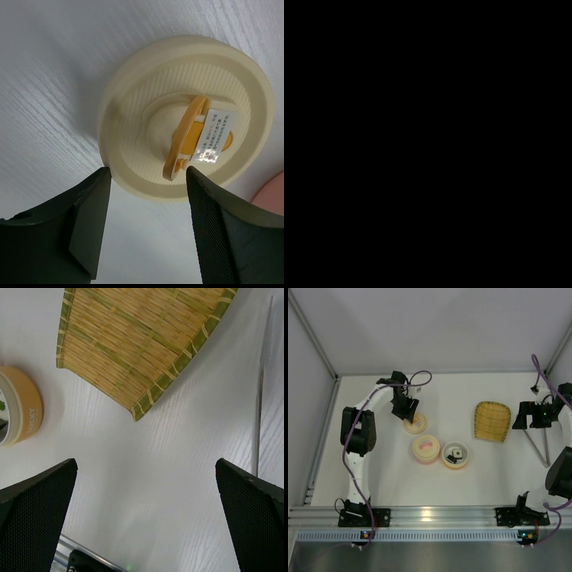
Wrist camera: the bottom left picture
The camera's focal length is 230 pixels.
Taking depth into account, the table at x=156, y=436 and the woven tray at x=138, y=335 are 119 mm apart.
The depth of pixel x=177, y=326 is 234 mm.
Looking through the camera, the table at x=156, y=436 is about 291 mm away.
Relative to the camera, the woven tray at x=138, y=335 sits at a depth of 253 mm.
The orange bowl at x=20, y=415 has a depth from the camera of 309 mm.
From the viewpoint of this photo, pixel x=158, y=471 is 303 mm away.
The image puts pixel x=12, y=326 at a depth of 332 mm.
